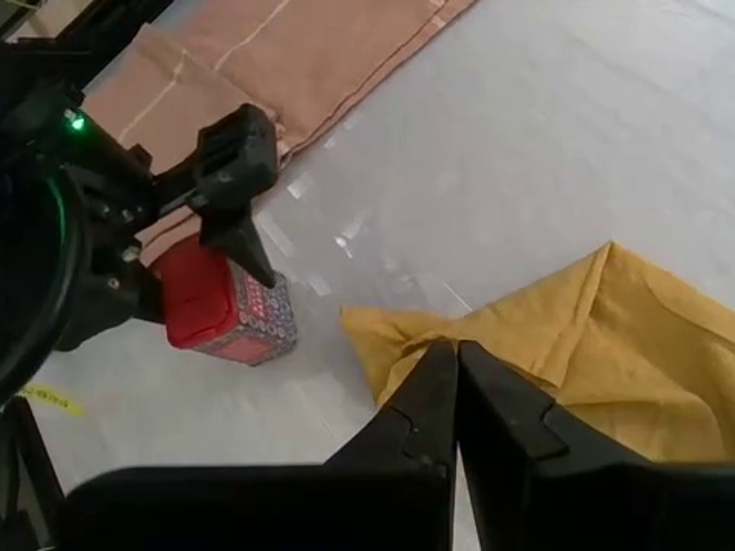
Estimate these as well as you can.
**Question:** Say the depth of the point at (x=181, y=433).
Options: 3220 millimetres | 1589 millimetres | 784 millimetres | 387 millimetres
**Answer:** 387 millimetres

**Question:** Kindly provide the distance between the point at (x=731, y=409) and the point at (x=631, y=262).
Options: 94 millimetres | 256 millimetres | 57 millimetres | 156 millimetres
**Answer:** 94 millimetres

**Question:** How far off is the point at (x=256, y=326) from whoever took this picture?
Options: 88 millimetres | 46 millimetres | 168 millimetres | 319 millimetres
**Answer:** 319 millimetres

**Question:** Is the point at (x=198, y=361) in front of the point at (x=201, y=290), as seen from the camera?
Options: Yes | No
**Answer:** No

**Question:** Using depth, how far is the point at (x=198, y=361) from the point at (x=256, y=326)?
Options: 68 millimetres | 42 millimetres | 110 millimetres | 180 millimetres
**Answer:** 110 millimetres

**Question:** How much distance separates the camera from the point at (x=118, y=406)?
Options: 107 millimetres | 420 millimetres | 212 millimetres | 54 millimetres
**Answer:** 420 millimetres

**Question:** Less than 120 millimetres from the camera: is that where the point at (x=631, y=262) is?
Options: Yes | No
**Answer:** No

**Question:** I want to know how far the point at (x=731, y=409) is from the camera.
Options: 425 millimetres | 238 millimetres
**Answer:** 238 millimetres

